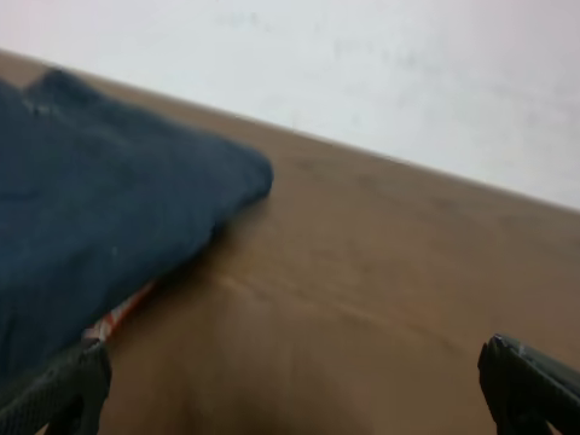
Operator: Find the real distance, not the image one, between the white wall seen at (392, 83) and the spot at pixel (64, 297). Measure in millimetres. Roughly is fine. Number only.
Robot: 496
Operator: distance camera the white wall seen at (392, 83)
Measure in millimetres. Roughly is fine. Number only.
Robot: 551
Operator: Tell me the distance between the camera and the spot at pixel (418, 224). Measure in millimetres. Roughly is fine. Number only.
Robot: 471
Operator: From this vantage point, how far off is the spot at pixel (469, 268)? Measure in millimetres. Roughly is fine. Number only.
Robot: 419
